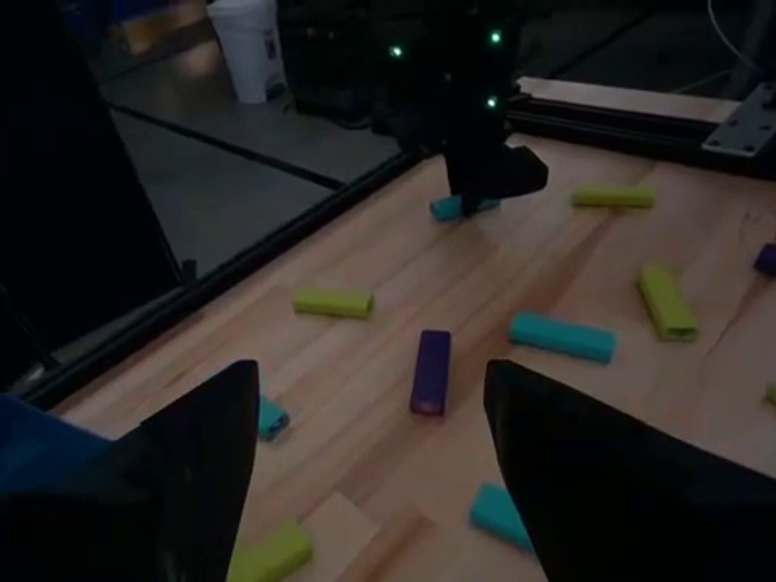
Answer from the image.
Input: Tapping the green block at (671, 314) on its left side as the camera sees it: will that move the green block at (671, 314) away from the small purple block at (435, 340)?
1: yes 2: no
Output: 1
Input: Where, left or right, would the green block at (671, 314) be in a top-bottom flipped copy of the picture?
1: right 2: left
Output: 1
